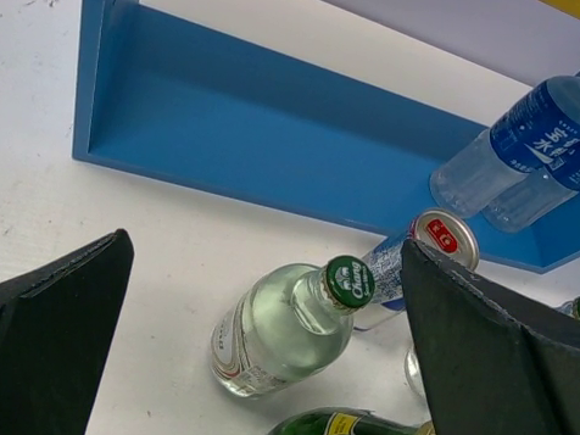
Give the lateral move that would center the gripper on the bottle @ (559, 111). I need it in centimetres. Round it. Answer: right: 23
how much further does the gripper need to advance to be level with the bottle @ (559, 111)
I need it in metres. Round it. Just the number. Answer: 0.22
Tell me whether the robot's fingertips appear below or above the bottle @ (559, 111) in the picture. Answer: below
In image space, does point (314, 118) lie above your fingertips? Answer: yes
